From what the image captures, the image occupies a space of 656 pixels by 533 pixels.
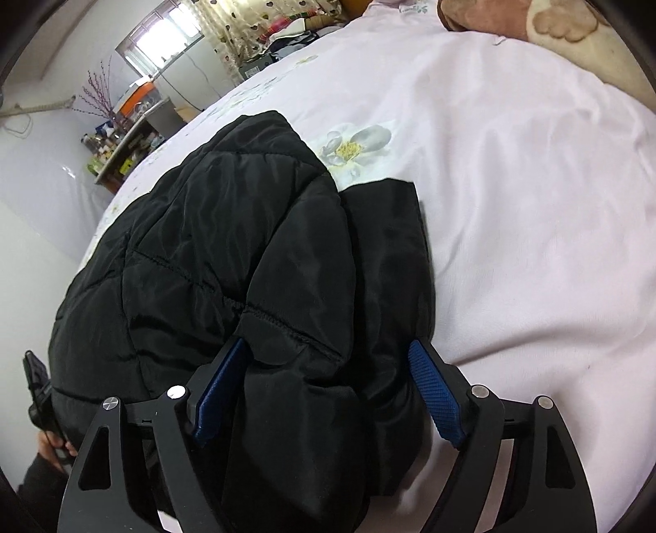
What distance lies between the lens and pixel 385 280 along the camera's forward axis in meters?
0.100

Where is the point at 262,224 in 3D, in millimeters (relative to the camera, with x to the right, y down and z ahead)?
(-30, -24, 113)

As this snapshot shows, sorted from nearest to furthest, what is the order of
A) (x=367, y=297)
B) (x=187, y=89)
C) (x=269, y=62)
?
(x=367, y=297)
(x=269, y=62)
(x=187, y=89)

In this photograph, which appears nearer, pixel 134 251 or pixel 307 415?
pixel 307 415

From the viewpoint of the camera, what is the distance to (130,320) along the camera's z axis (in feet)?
0.357

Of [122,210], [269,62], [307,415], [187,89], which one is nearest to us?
[307,415]

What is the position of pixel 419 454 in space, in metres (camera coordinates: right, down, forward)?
(0.039, 0.076, 0.082)

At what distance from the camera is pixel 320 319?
0.090 metres

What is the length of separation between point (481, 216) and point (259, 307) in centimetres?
12.2

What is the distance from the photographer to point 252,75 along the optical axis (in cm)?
113.2

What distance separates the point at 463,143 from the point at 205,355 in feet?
0.694

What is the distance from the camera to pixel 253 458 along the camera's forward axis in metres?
0.069

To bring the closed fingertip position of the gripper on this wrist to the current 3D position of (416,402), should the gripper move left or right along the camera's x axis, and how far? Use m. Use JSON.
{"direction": "right", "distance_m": 0.034}

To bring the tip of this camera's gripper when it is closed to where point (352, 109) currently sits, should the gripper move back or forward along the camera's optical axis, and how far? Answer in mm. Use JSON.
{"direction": "forward", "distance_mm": 104}

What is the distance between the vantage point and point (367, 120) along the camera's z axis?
8.23 inches

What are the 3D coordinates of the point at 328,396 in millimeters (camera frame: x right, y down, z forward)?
(1, 40, 78)

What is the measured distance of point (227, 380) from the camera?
8.1 centimetres

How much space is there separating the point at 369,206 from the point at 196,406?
0.366 ft

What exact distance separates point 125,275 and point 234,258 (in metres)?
0.081

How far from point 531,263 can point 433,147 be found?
108 millimetres

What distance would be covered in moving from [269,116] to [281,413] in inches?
7.12

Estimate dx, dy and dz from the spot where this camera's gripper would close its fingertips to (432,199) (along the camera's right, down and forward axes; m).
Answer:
(0.062, -0.082, 0.007)

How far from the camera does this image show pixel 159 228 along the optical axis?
0.125m

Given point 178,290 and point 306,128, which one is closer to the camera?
point 178,290

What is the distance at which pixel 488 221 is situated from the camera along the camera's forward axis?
0.373 ft

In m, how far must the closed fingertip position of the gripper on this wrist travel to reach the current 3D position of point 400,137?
0.167

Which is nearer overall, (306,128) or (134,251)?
(134,251)
